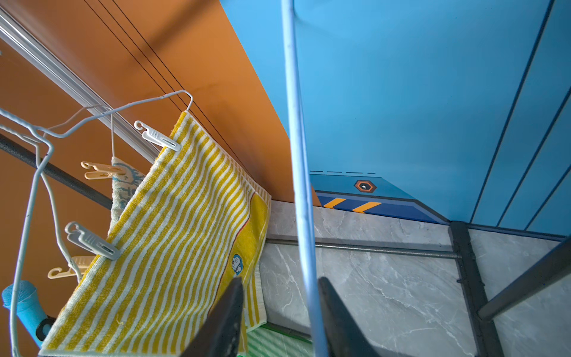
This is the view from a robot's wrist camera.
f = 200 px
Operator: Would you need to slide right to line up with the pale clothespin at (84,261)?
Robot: no
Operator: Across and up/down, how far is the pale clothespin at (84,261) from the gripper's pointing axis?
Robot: Shift 0.263 meters left and 0.129 meters down.
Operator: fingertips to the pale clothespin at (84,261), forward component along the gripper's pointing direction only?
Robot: Close to 0.126 meters.
